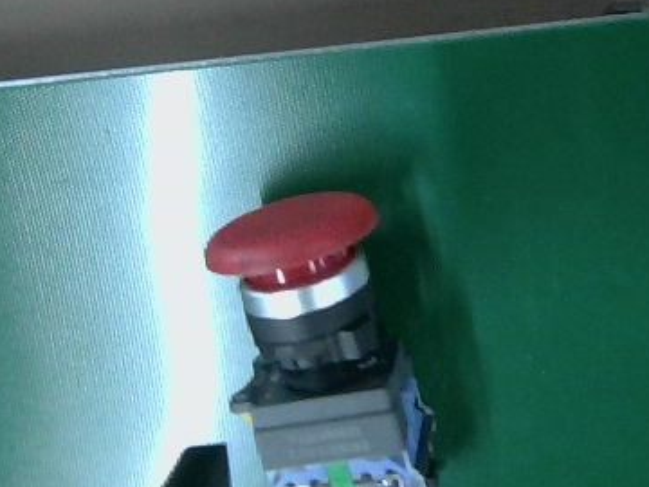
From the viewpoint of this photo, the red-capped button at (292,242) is 173 mm away.
